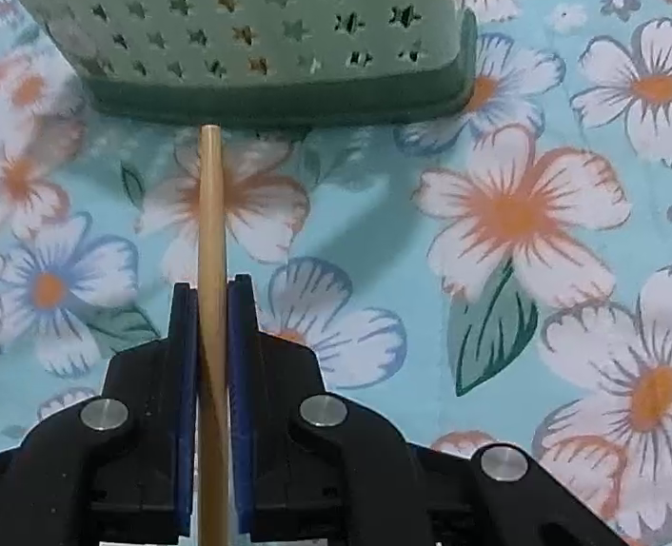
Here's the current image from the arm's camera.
Can you tell how far the spot at pixel (624, 311) is from the camera?
Around 15.7 centimetres.
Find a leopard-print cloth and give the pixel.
I don't see the leopard-print cloth anywhere in the frame.
pale chopstick visible?
Yes.
